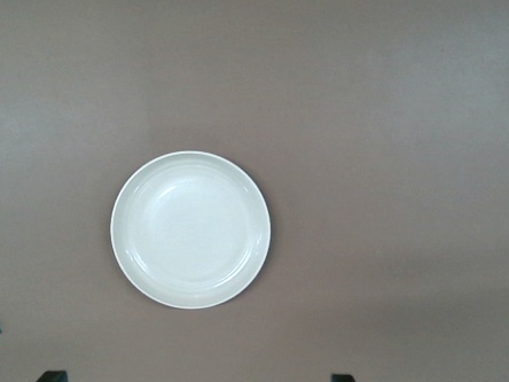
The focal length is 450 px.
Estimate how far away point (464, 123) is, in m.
0.563
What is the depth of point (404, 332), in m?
0.592
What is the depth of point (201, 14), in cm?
54.7
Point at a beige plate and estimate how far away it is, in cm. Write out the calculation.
Location: (189, 230)
Opposite edges: (110, 230), (271, 230)
Span in pixels = 271 - 110 = 161 px
True span ≈ 20.0 cm
Depth = focal length * true span / span in pixels = 450 * 20.0 / 161 = 55.9 cm
